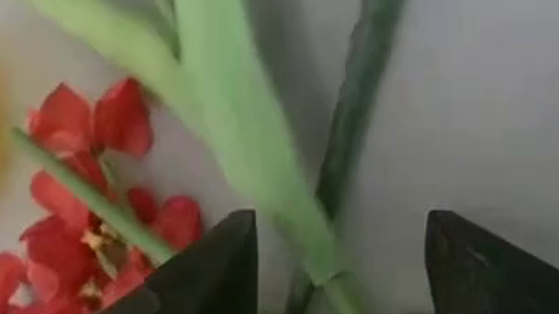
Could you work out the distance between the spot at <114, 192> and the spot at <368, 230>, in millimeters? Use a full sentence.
From the spot at <114, 192> to the spot at <368, 230> it is 66 millimeters.
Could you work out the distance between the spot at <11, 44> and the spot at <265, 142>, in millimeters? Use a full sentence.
From the spot at <11, 44> to the spot at <265, 142> it is 101 millimeters.
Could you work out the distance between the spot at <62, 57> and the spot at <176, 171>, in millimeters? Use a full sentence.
From the spot at <62, 57> to the spot at <176, 171> it is 51 millimeters.
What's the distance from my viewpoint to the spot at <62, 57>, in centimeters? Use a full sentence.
The distance between the lens and the spot at <62, 57> is 16.4 centimeters.
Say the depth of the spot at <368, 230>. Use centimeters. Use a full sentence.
The estimated depth of the spot at <368, 230> from the camera is 12.7 centimeters.
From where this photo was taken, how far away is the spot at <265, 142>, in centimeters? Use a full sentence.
The distance from the camera to the spot at <265, 142> is 11.8 centimeters.
